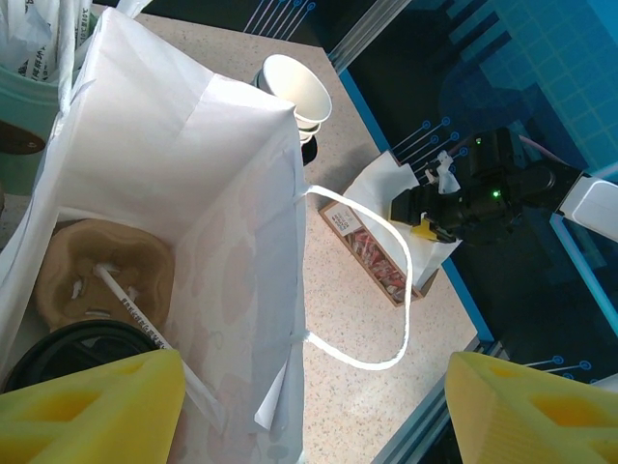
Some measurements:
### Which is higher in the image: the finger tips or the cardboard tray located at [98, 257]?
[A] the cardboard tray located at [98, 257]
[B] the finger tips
A

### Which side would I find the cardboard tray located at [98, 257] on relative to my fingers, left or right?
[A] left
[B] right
A

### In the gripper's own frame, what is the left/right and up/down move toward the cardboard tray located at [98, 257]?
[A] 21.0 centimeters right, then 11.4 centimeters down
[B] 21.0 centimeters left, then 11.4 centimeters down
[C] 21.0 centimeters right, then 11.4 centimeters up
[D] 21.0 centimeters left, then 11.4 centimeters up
B

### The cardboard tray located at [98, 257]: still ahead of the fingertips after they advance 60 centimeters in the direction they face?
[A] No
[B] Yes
A

